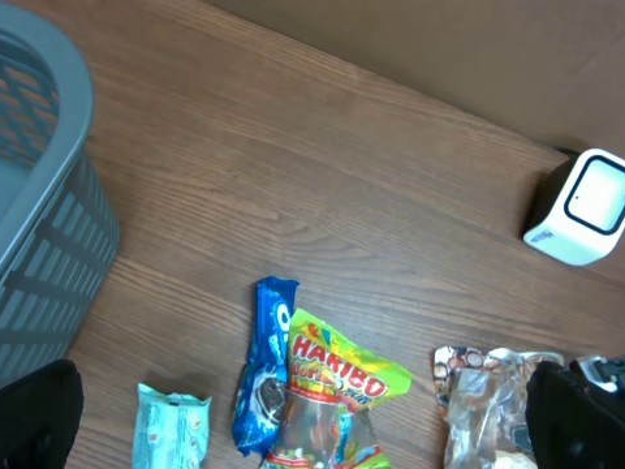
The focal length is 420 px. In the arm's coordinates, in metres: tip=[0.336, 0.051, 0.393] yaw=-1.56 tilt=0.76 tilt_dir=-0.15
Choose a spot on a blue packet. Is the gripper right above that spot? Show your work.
Blue packet: pixel (261, 397)
Where the gripper would land: (242, 368)
Offset right in the picture ≈ 0.021 m
Offset up in the picture ≈ -0.029 m
Picture right, in the arm's axes = (cos(yaw), sin(yaw)) = (cos(-1.56), sin(-1.56)) = (0.011, -1.000)
Picture up, in the arm's axes = (-sin(yaw), cos(yaw)) = (1.000, 0.011)
Move = offset right × picture right + offset up × picture up = 0.021 × (0.011, -1.000) + (-0.029) × (1.000, 0.011) = (-0.029, -0.021) m
New position = tip + move = (0.336, 0.051) + (-0.029, -0.021) = (0.307, 0.030) m
Length of the move = √((-0.029)² + (-0.021)²) = 0.036 m
Lined up (within 0.02 m)? 0.036 ≥ 0.02, so no
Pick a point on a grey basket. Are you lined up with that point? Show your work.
Grey basket: pixel (0, 232)
Where the gripper would land: (242, 368)
Offset right in the picture ≈ -0.136 m
Offset up in the picture ≈ 0.069 m
Picture right, in the arm's axes = (cos(yaw), sin(yaw)) = (cos(-1.56), sin(-1.56)) = (0.011, -1.000)
Picture up, in the arm's axes = (-sin(yaw), cos(yaw)) = (1.000, 0.011)
Move = offset right × picture right + offset up × picture up = -0.136 × (0.011, -1.000) + 0.069 × (1.000, 0.011) = (0.068, 0.137) m
New position = tip + move = (0.336, 0.051) + (0.068, 0.137) = (0.404, 0.188) m
Length of the move = √(0.068² + 0.137²) = 0.153 m
Lined up (within 0.02 m)? 0.153 ≥ 0.02, so no
